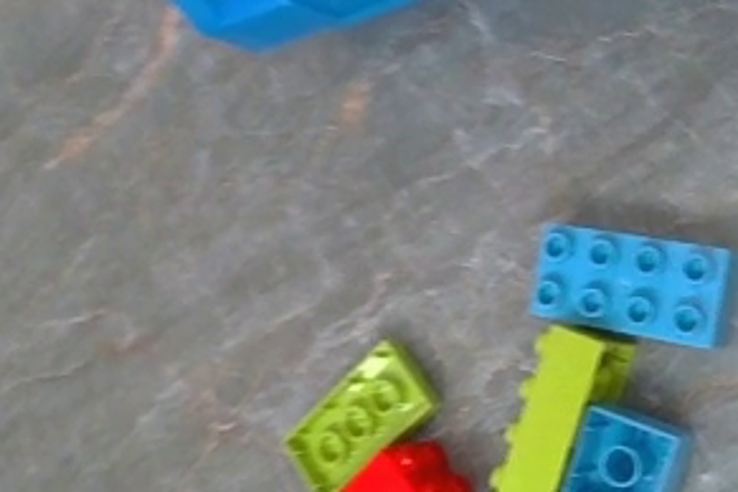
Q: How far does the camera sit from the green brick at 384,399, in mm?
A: That's 379 mm.
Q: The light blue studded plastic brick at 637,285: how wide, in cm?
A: I'd put it at 3.1 cm.
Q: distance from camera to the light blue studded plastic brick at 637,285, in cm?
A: The camera is 32.0 cm from the light blue studded plastic brick at 637,285.
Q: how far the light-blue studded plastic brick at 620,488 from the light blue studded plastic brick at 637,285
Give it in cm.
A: Approximately 6.7 cm.
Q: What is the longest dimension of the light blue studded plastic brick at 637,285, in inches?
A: Around 2.6 in long.
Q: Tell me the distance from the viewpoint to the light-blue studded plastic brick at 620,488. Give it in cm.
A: Close to 32.8 cm.
